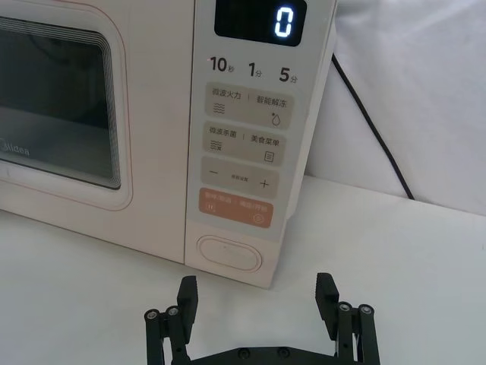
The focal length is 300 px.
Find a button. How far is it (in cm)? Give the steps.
Pixel: (228, 253)
Edge pixels: (197, 244), (260, 262)
Apparent span = sqrt((260 - 197)^2 + (262 - 244)^2) = 66 px
True span: about 5.7 cm
Distance from the camera = focal length * true span / apparent span = 300 * 5.7 / 66 = 25.9 cm
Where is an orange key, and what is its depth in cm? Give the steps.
Pixel: (235, 210)
Edge pixels: (199, 198), (272, 217)
Apparent span = sqrt((272 - 199)^2 + (217 - 198)^2) = 75 px
True span: about 5.9 cm
Distance from the camera = focal length * true span / apparent span = 300 * 5.9 / 75 = 23.6 cm
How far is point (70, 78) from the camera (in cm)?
22.9
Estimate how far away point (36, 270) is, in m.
0.27
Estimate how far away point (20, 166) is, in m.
0.28
